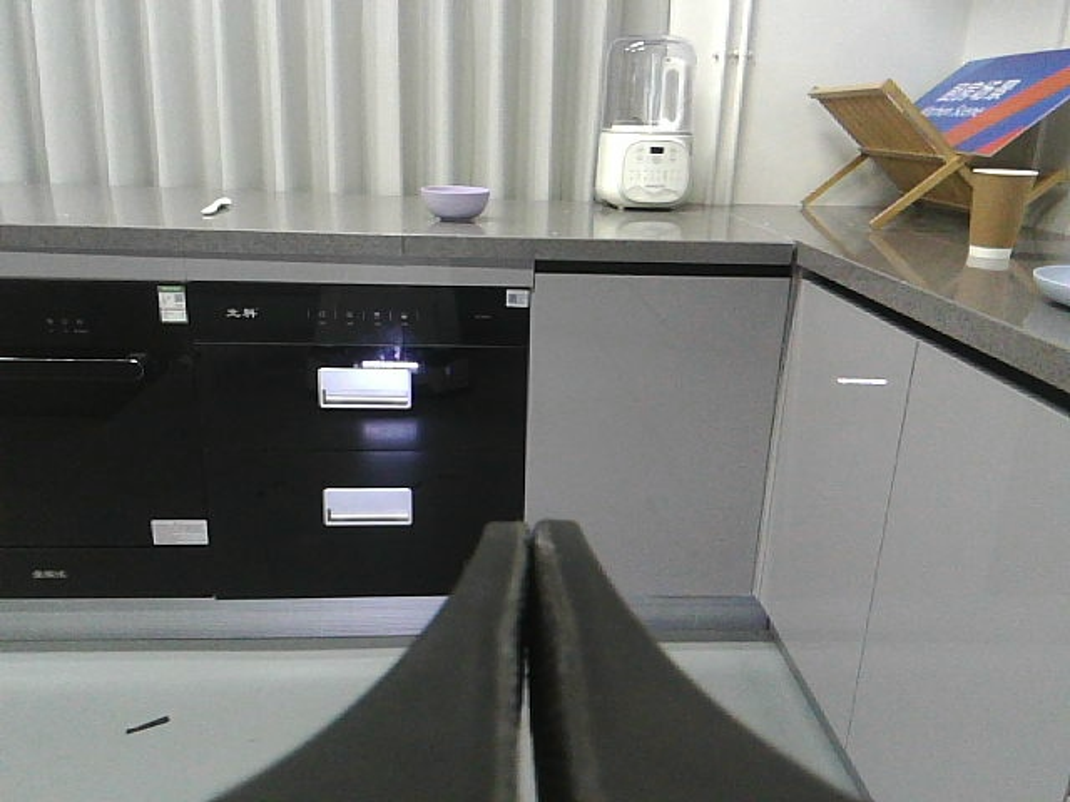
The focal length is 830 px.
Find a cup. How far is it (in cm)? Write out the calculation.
Position in the image: (1000, 191)
Edges: (1001, 257), (1004, 169)
Apparent span = √((1004 − 1001)² + (257 − 169)²) = 88 px
Real span ≈ 13.5 cm
Depth = focal length × real span / apparent span = 830 × 13.5 / 88 = 127.3 cm
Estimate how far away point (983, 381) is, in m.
0.941
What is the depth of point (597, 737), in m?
0.067
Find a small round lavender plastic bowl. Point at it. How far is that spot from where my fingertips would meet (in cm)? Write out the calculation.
Where the fingertips would meet: pixel (536, 581), depth ≈ 12.0 cm
Small round lavender plastic bowl: pixel (452, 201), depth ≈ 154.5 cm
Forward = object depth − fingertip depth = 154.5 − 12.0 = 142.5 cm
Right of the fingertips ≈ -15.5 cm
Down from the fingertips ≈ -35.2 cm
Total distance = √(forward² + right² + down²) = √(142.5² + (-15.5)² + (-35.2)²) = 147.6 cm
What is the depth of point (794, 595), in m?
1.493
